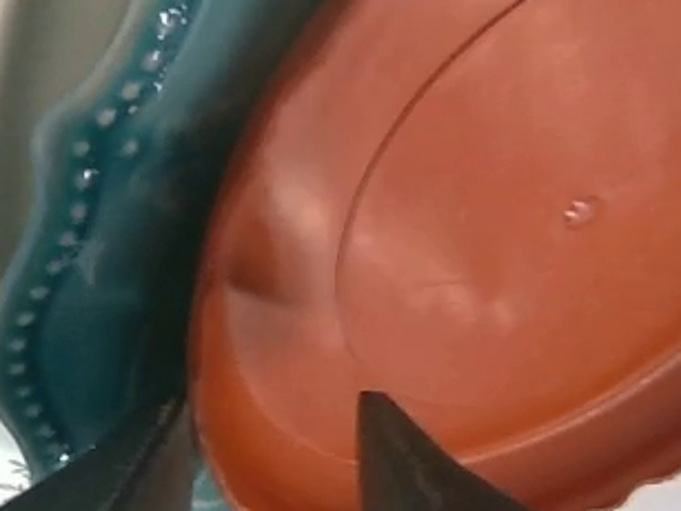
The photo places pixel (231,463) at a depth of 15.2 cm.
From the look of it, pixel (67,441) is 13.3 cm from the camera.
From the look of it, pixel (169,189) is 11.8 cm from the camera.
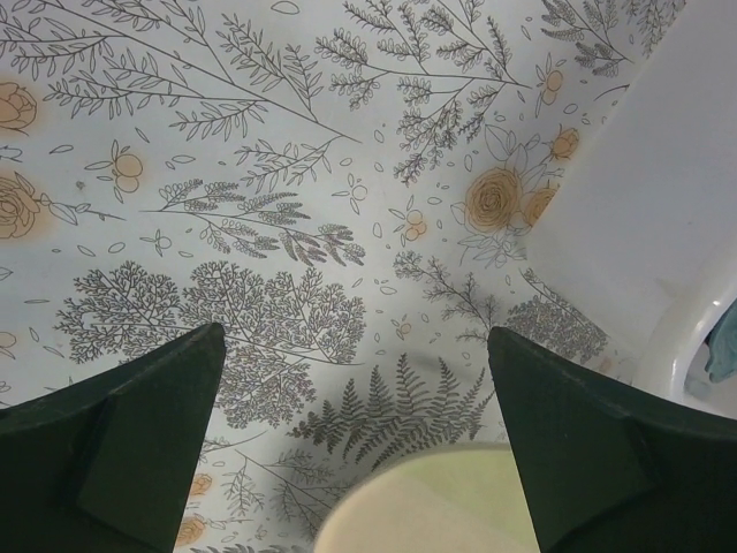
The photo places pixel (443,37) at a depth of 21.4 cm.
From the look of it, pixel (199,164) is 19.8 cm from the camera.
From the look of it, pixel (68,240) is 19.2 cm from the camera.
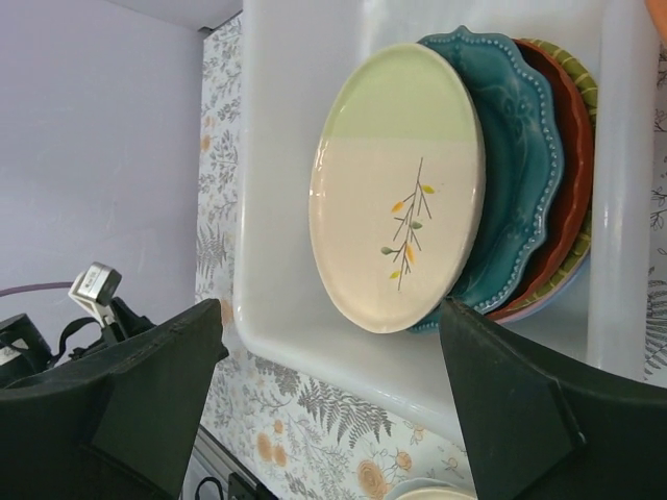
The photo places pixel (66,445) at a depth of 6.3 cm.
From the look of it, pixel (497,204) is 24.7 cm from the camera.
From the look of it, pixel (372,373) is 26.1 cm from the camera.
